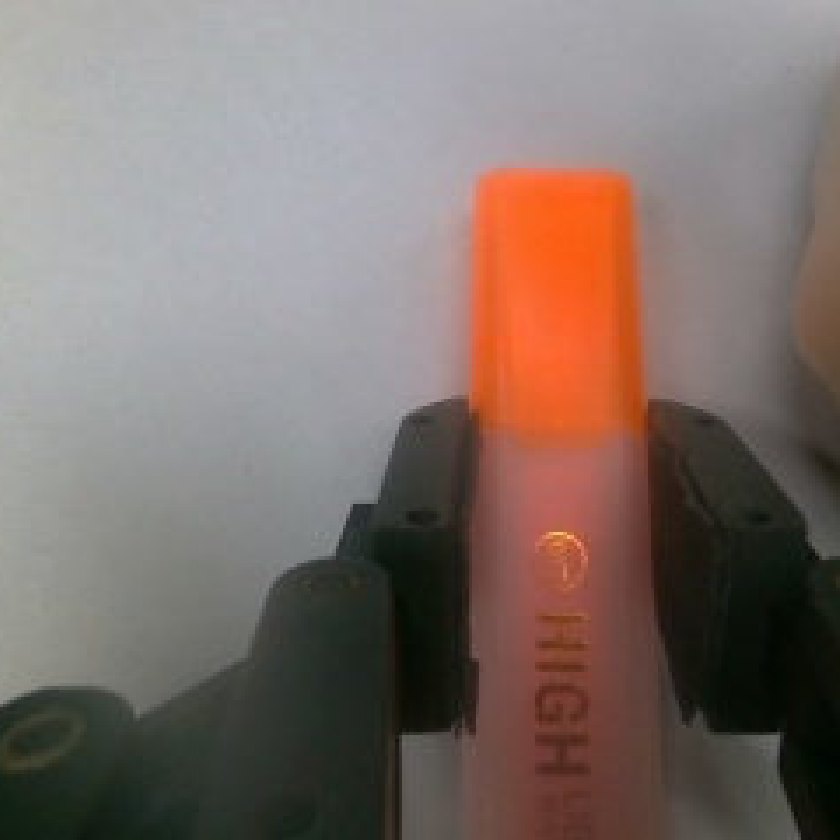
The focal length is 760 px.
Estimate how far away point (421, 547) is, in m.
0.070
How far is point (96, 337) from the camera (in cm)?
11.6
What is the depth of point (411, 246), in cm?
12.0
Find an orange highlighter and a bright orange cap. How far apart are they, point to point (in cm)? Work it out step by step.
Orange highlighter: pixel (561, 778), depth ≈ 7.4 cm
Bright orange cap: pixel (558, 344), depth ≈ 8.6 cm
Offset across the image ≈ 4.3 cm
Depth offset = 8.6 − 7.4 = 1.2 cm
Distance = √(offset across the image² + depth offset²) = √(4.3² + 1.2²) = 4.5 cm
